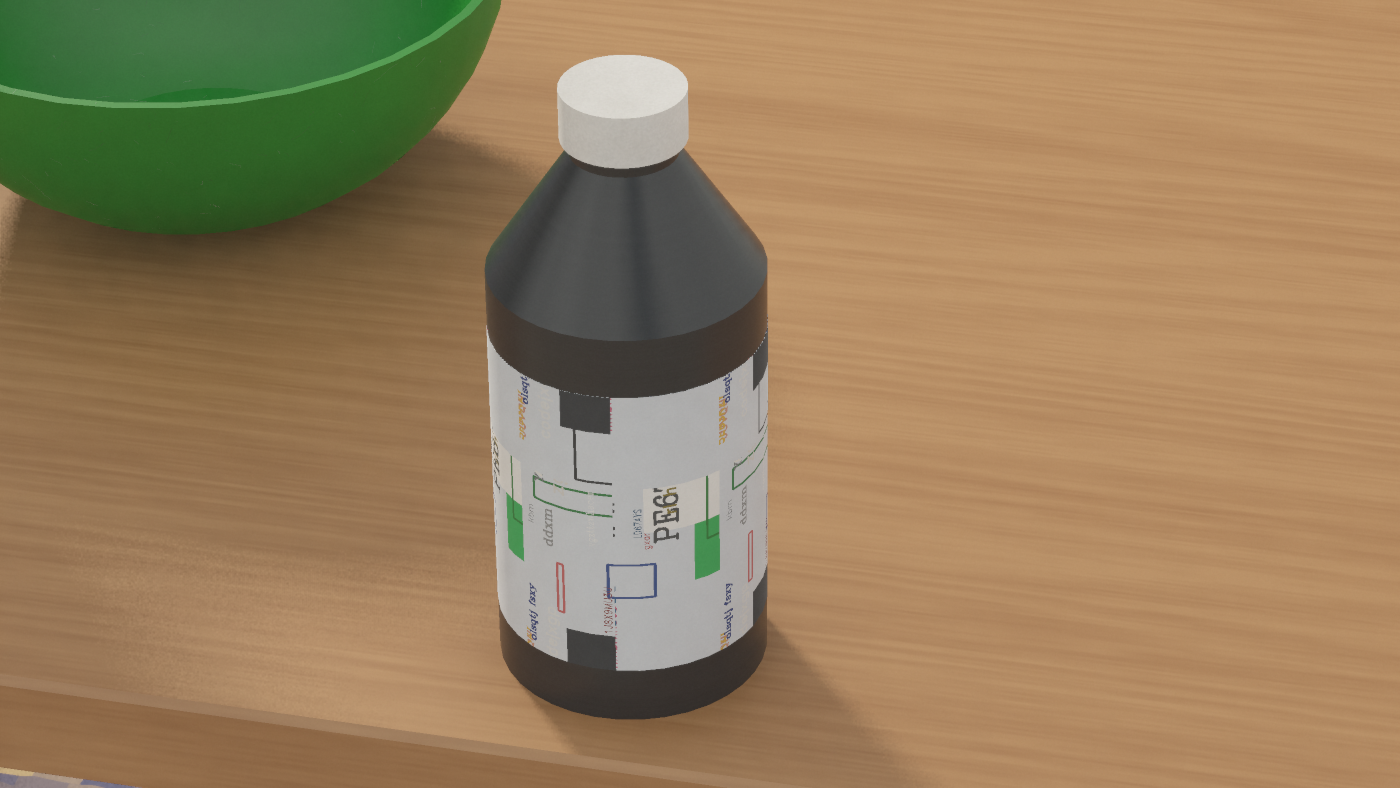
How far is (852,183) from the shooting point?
121.2 cm

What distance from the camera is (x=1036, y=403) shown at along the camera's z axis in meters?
1.113

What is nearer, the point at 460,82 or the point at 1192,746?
the point at 1192,746

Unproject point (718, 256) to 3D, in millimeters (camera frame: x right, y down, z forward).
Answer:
(4, -32, 947)

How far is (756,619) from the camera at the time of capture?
1.006m

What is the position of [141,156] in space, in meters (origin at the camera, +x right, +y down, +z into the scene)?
(-0.153, -0.065, 1.121)

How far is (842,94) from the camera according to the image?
125.6 centimetres

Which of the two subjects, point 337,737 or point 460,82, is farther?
point 460,82

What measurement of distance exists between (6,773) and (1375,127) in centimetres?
131.5

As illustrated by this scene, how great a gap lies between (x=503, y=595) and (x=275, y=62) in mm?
308

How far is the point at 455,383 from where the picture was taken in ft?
3.685

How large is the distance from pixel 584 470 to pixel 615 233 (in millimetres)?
59

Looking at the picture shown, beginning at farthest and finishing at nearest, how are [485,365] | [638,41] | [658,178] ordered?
1. [638,41]
2. [485,365]
3. [658,178]

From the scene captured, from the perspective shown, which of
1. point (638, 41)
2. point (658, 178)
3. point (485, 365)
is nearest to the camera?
point (658, 178)

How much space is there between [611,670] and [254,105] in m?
0.215

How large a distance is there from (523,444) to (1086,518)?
0.576ft

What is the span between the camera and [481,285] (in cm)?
116.6

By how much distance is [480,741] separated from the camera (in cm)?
99.2

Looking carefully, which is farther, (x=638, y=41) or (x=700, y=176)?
(x=638, y=41)

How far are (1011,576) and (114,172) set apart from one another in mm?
275

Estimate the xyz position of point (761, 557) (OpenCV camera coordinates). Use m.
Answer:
(0.015, 0.040, 1.000)

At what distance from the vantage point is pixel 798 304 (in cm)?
115.6

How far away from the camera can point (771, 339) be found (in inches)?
44.91
